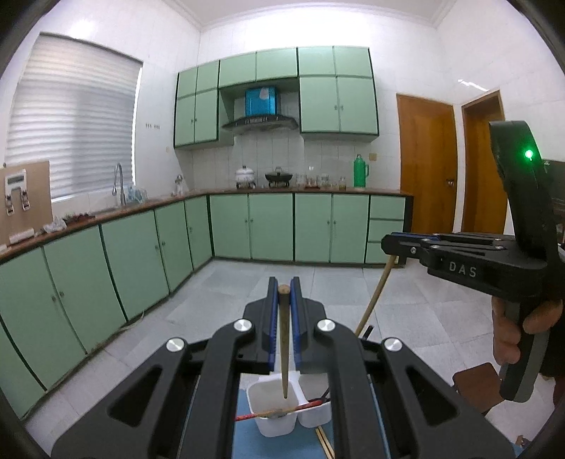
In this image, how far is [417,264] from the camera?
2.13m

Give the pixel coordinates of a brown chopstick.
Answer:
[284, 339]

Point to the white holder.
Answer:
[277,427]

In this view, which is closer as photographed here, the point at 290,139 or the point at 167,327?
the point at 167,327

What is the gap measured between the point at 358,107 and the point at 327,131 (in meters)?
0.43

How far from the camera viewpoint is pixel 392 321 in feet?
4.20

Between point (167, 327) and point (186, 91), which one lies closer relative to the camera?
point (167, 327)

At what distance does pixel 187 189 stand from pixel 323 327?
2926 mm

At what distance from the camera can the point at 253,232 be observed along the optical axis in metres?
2.29

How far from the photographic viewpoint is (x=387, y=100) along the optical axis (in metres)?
2.10

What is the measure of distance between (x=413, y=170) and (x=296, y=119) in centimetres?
157.9

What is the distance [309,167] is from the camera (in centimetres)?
252.5

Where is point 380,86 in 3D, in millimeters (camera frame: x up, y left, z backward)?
(1815, -1214, -2063)

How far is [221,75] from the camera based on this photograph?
1.97 meters

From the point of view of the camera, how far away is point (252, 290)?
70.64 inches

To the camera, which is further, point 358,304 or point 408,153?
point 408,153

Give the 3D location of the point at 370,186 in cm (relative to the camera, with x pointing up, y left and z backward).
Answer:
(54.5, -104.6, -244.0)

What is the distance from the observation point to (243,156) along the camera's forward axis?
2.65 meters

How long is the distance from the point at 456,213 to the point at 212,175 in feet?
11.14
